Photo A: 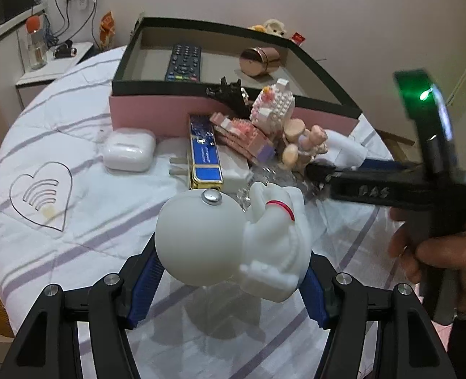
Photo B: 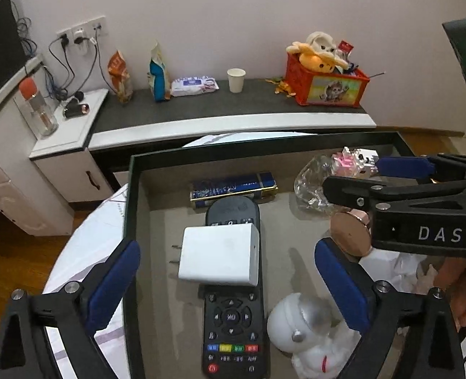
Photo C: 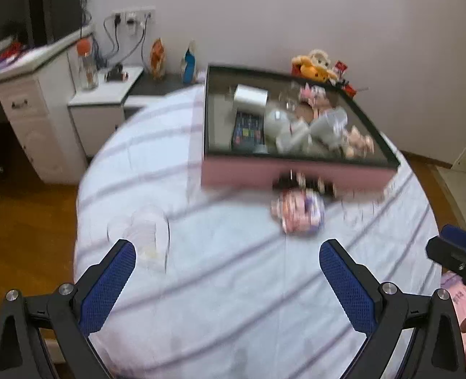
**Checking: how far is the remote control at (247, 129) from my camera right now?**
Roughly 0.308 m.

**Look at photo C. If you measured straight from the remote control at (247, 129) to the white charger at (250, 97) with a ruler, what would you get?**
Around 0.057 m, point to point.

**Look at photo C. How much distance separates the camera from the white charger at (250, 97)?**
It's roughly 0.319 m from the lens.

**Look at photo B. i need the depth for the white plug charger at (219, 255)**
Close to 0.138 m.

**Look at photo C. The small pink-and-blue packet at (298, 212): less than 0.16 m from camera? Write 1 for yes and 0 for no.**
0

